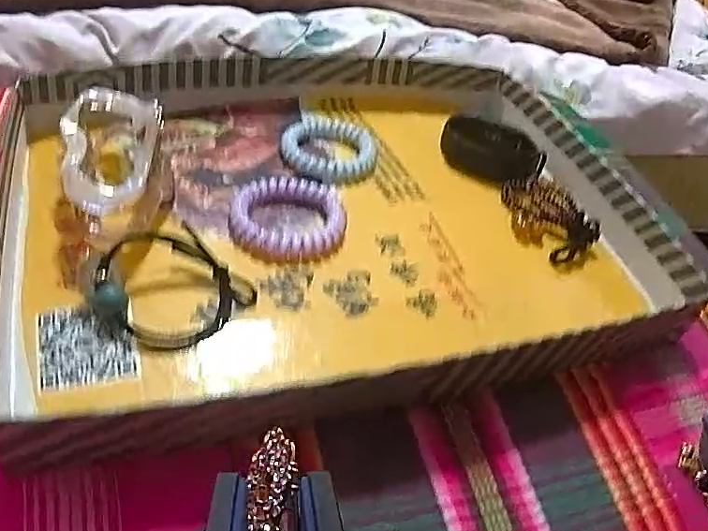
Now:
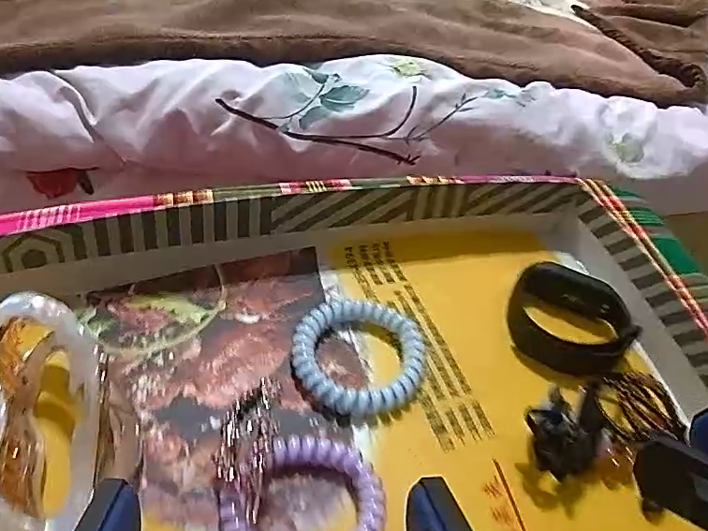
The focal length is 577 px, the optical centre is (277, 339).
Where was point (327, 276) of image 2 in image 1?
[306, 112]
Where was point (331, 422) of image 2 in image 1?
[308, 181]
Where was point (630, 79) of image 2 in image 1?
[584, 41]
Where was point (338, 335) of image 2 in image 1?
[313, 142]
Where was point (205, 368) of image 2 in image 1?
[219, 153]
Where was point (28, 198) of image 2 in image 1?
hidden
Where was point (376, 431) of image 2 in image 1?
[340, 190]
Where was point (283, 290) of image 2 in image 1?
[275, 119]
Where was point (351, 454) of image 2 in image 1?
[321, 191]
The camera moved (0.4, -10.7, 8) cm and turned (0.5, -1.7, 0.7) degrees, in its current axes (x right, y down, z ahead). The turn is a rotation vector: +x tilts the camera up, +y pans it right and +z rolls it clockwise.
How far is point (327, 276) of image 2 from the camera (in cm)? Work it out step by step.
Same point in image 1: (306, 112)
Lens distortion: too large to triangulate
Estimated depth ≈ 25.6 cm
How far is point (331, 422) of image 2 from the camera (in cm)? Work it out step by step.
Same point in image 1: (308, 181)
Lens distortion: small
Corrected for the turn = (308, 181) rotated by (-0.5, 1.7, -0.7) degrees = (323, 186)
Shift in y = 186 - 422 = -236 px
Pixels from centre = 186 - 339 = -153 px
Depth = (focal length × move down - pixels from centre × move ahead) / shift = (577 × (-10.7) - (-153) × 8) / (-236) = (-6173.9 - (-1224)) / (-236) = -4949.9 / (-236) = 21.0 cm
